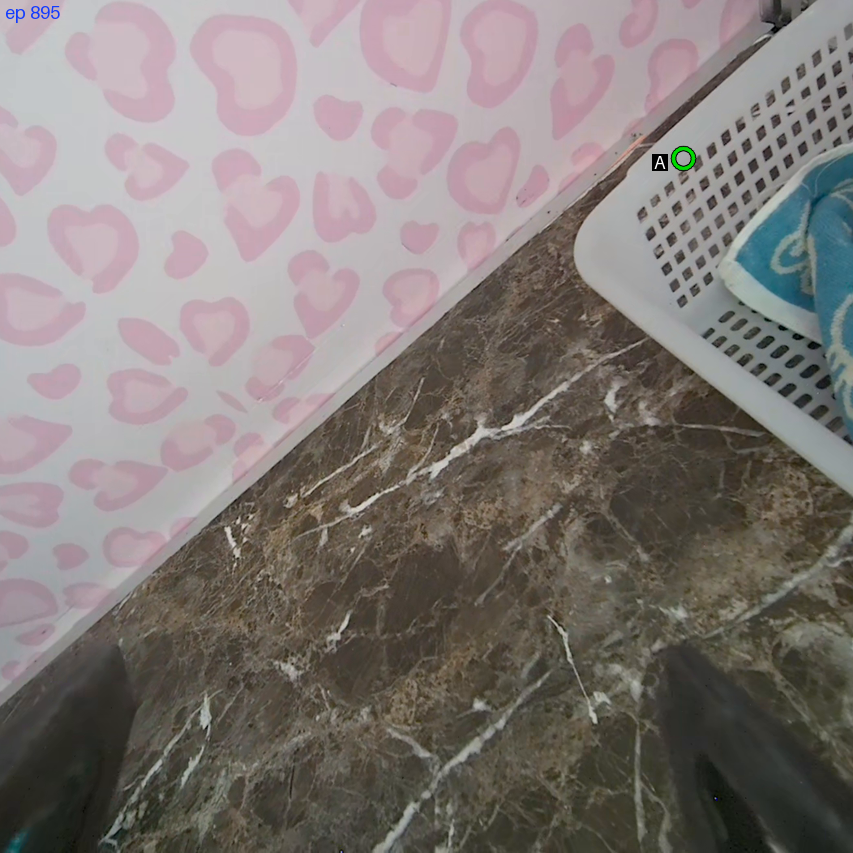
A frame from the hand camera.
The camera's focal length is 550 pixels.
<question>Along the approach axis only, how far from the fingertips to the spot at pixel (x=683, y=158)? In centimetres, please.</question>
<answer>approximately 27.2 centimetres</answer>
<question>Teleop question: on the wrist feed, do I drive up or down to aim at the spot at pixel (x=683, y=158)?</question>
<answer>up</answer>
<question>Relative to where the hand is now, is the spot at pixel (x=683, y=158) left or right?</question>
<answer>right</answer>
